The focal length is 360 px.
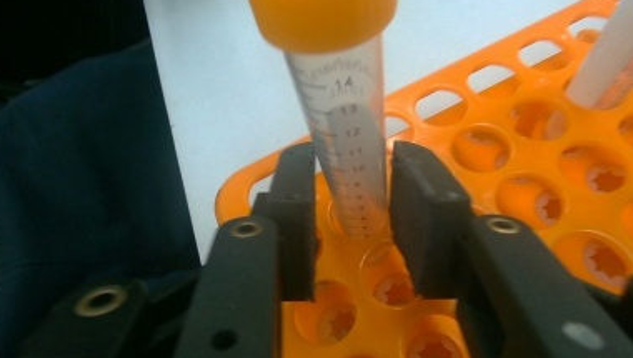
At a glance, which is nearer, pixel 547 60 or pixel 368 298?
pixel 368 298

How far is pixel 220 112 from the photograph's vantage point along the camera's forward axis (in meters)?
0.225

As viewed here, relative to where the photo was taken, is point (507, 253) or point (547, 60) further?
point (547, 60)

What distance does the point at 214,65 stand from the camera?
25.1 centimetres

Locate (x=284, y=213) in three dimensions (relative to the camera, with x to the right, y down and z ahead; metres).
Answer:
(-0.007, 0.007, 0.075)

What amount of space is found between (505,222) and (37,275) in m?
0.291

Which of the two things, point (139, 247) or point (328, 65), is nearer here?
point (328, 65)

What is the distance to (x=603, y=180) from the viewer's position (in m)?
0.105

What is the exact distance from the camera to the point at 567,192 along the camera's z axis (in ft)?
0.336

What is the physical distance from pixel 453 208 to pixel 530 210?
51mm

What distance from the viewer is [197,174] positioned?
0.203 metres

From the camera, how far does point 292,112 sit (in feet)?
0.694

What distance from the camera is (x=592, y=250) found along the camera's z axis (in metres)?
0.097

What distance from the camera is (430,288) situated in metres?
0.080

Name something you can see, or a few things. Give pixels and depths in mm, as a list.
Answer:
- orange rack (608,193): 99 mm
- orange-capped tube (340,119): 66 mm

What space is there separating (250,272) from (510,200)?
87 millimetres

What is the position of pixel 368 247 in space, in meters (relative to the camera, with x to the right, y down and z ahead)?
(0.014, 0.019, 0.099)

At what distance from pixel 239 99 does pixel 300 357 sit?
16.9cm
